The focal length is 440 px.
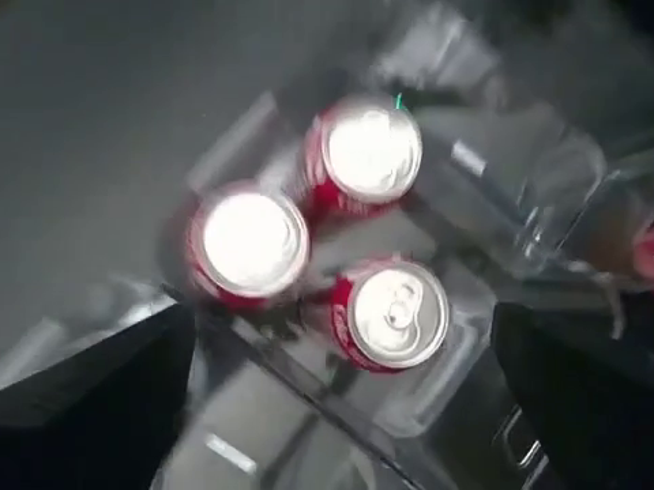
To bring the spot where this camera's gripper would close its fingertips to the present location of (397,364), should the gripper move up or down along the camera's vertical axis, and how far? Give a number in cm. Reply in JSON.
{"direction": "down", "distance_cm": 4.0}

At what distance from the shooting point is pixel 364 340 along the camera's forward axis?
0.22 metres

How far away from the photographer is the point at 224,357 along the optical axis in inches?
12.78

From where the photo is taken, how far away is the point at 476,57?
39.8 centimetres

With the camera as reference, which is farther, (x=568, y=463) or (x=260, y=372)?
(x=260, y=372)

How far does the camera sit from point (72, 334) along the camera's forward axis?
1.009ft

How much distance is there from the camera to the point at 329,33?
37.1cm

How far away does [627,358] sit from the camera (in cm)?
7.7

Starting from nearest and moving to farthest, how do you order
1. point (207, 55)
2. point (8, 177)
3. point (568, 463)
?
point (568, 463) → point (8, 177) → point (207, 55)

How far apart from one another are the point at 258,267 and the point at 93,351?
0.439 ft

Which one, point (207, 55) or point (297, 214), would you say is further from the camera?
point (207, 55)

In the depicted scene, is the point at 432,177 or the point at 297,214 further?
the point at 432,177

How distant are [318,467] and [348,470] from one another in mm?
24

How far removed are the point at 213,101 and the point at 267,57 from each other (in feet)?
0.19

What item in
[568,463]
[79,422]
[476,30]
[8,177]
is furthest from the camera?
[476,30]

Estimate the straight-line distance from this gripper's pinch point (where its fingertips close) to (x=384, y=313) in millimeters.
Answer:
114

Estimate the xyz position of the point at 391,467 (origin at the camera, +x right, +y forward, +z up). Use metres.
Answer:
(0.050, 0.341, -0.173)

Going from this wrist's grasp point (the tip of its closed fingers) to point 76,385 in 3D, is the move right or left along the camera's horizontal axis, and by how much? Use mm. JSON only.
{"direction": "left", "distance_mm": 43}

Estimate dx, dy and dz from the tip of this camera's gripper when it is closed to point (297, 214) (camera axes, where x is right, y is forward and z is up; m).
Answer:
(-0.020, 0.108, 0.035)

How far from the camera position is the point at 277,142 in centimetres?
35.1

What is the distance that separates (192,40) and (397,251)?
23.4 cm

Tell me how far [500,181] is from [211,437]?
314mm

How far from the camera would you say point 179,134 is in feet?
1.10

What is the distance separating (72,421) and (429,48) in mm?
402

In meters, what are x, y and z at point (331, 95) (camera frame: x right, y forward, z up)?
(0.003, 0.364, 0.122)

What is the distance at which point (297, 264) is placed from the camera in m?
0.21

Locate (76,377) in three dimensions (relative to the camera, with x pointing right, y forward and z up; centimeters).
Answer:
(-3.9, 6.6, -2.1)
